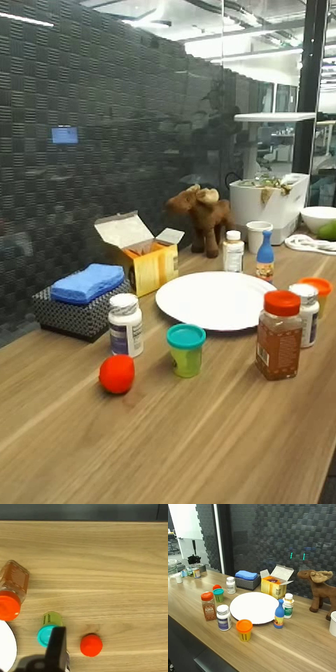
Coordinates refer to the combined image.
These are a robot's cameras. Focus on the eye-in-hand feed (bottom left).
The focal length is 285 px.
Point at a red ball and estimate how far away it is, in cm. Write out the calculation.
Position in the image: (91, 645)
Edge pixels: (91, 632), (91, 656)
Apparent size = 656 − 632 = 24 px
Real size ≈ 4.7 cm
Depth = focal length × real size ÷ apparent size = 285 × 4.7 ÷ 24 = 55.8 cm
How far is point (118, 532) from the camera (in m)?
0.470
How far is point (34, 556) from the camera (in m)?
0.478
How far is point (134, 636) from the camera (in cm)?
59.4
